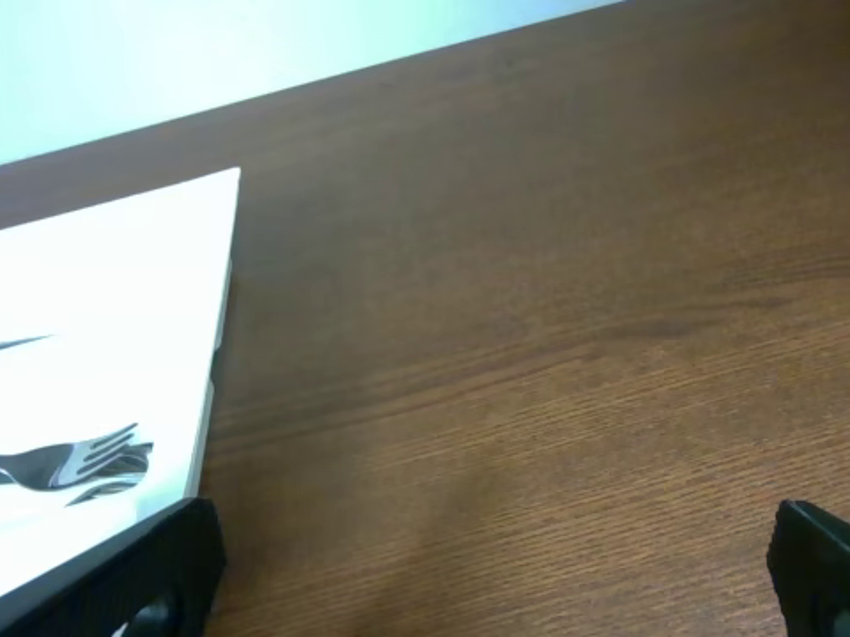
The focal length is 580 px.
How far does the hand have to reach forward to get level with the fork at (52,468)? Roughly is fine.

Roughly 0.15 meters.

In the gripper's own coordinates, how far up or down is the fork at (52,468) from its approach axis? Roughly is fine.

Down 0.11 meters.

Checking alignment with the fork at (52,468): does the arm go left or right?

left

